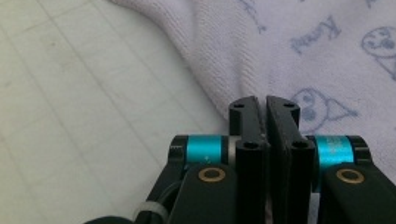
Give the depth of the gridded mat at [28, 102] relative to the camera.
About 13.3cm
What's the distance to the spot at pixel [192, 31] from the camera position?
About 13.4cm
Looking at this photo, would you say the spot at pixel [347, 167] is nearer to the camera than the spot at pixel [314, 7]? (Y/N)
Y
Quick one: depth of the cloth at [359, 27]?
About 14.5cm
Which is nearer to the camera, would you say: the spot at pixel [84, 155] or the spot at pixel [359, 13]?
The spot at pixel [84, 155]
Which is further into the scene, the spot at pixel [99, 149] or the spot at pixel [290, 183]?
The spot at pixel [99, 149]
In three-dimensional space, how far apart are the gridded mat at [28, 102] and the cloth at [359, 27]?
About 14.9cm
